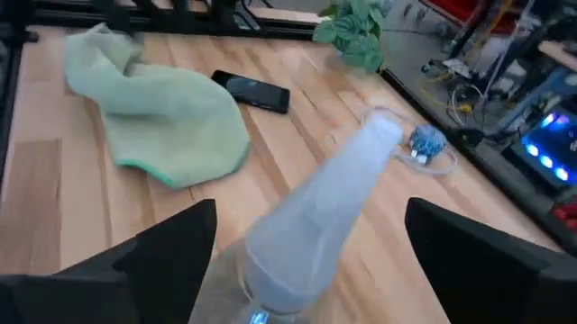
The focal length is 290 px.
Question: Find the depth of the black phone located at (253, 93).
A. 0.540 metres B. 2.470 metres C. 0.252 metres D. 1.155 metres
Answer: A. 0.540 metres

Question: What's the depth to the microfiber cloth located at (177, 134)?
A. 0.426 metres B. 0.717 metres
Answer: A. 0.426 metres

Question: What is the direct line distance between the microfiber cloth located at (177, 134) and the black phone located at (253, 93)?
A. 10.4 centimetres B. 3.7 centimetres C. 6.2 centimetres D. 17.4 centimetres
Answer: D. 17.4 centimetres

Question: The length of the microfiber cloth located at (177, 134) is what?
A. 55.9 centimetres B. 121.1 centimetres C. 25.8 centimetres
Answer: C. 25.8 centimetres

